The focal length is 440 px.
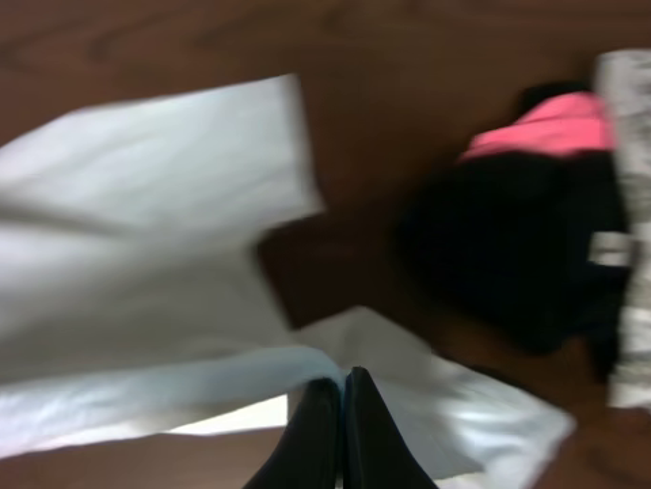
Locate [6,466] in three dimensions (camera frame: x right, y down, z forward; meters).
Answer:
(-0.239, 0.166, 0.337)

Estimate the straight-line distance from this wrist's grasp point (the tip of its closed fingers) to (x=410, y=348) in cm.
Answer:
28.3

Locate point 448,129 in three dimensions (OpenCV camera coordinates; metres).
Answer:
(0.122, -0.114, 0.432)

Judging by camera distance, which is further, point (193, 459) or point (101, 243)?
point (101, 243)

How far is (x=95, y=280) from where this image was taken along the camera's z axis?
14.49 inches

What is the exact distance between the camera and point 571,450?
13.67 inches

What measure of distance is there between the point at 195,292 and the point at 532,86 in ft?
1.28

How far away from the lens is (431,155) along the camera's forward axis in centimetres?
42.3

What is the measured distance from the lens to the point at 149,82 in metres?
0.44

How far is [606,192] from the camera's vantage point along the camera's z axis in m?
0.33

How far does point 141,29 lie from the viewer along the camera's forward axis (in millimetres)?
458

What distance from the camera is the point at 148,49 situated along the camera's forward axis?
45.1cm

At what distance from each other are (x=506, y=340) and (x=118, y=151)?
0.39 metres

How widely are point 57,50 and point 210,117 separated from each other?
17.5 centimetres

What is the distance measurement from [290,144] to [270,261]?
116 mm

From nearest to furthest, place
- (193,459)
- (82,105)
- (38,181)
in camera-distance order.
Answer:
1. (193,459)
2. (38,181)
3. (82,105)

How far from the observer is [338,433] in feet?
0.25

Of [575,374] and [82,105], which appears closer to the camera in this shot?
[575,374]

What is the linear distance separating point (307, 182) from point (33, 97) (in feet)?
0.92

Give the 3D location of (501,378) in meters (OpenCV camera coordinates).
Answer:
(0.147, 0.112, 0.362)

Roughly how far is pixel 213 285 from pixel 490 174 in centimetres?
24.8

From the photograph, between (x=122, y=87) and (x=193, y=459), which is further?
(x=122, y=87)

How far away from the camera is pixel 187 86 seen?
0.44m

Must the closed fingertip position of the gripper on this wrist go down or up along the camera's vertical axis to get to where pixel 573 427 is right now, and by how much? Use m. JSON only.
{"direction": "down", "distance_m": 0.115}

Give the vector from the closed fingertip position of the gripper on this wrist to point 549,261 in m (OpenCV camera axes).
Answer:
(0.171, -0.021, 0.239)

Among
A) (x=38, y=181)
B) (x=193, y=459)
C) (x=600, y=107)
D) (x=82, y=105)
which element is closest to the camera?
(x=193, y=459)

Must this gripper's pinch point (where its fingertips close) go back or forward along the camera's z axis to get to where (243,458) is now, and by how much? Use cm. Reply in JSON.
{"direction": "forward", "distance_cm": 24.7}
